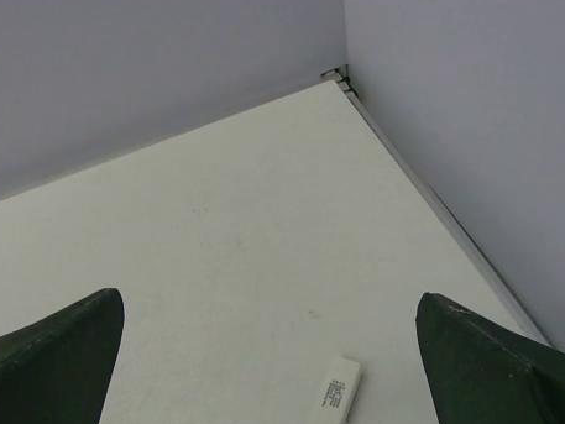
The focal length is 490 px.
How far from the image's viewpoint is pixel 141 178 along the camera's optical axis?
2.320 ft

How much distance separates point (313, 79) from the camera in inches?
31.76

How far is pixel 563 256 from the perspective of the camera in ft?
1.41

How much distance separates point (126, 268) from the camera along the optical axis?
60.3 centimetres

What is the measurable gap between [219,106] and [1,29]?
12.33 inches

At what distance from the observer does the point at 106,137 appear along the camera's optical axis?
0.77m

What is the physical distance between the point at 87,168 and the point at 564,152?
0.64 metres

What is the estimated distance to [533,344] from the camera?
0.10m

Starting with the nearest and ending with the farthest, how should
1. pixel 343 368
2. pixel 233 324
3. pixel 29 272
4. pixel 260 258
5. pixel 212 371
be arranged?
pixel 343 368
pixel 212 371
pixel 233 324
pixel 260 258
pixel 29 272

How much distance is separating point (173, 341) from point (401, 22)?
0.45 meters

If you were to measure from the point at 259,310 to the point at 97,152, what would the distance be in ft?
1.36

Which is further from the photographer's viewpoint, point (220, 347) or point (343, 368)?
point (220, 347)

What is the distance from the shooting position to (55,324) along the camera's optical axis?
10.8 centimetres

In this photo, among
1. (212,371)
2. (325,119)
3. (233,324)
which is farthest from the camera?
(325,119)

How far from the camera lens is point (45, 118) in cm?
71.1

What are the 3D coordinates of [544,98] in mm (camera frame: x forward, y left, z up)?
(389, -207, 89)

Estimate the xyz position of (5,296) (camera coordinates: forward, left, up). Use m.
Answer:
(0.605, 0.352, -0.107)

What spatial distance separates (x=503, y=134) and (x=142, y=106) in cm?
51.9

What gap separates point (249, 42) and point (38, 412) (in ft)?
2.30

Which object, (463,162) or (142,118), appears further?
(142,118)

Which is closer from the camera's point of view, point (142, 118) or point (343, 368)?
point (343, 368)

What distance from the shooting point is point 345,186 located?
2.084ft

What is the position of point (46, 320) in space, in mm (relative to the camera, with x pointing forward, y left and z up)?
(112, 56, -26)
